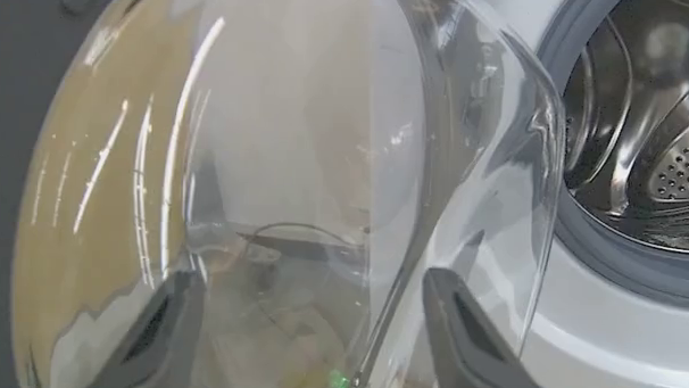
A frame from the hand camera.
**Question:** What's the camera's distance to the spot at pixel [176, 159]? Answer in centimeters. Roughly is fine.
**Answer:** ~17 cm

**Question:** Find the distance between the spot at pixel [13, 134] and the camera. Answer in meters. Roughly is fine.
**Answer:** ~0.16 m

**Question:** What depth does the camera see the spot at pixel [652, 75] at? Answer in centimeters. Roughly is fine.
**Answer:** ~79 cm

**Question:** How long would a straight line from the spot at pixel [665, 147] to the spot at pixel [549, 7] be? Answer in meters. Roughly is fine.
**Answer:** ~0.47 m

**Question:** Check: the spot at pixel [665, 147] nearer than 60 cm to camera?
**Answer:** no

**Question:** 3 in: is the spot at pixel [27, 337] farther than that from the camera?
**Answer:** yes

